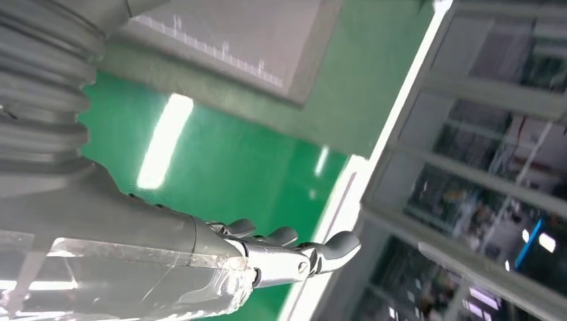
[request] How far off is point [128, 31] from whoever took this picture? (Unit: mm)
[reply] 200
